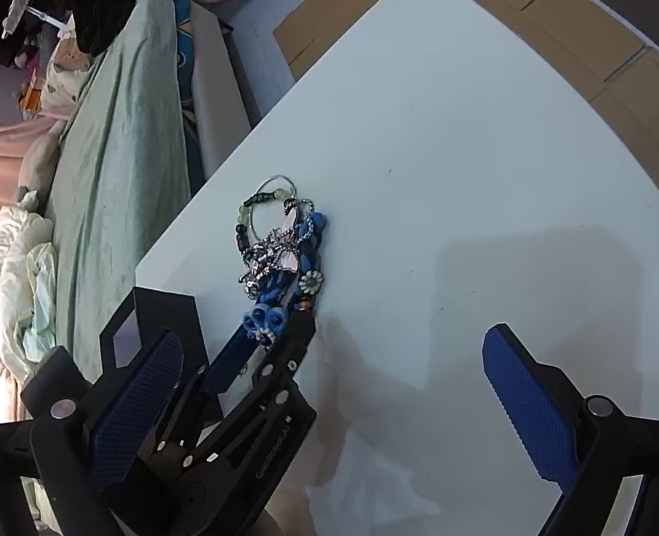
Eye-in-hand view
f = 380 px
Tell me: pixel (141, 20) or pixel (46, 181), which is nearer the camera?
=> Pixel (141, 20)
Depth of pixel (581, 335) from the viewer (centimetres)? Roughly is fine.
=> Roughly 13 centimeters
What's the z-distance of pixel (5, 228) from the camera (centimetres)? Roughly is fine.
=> Roughly 117 centimeters
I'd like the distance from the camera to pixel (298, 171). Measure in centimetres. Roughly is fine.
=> Roughly 26 centimeters
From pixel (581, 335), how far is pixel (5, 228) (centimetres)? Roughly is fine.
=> Roughly 182 centimeters
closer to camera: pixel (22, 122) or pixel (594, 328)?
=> Pixel (594, 328)
